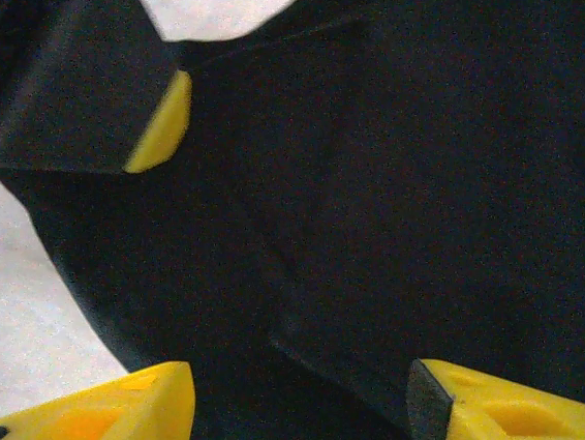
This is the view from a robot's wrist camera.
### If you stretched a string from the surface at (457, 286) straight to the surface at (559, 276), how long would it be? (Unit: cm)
roughly 3.5 cm

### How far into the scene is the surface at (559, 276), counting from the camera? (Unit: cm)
13.9 cm, roughly.

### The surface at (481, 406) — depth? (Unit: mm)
Around 68 mm.

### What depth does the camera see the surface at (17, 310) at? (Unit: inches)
Estimated at 6.8 in.

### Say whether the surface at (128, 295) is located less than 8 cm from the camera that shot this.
No.

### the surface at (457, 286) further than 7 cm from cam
Yes.

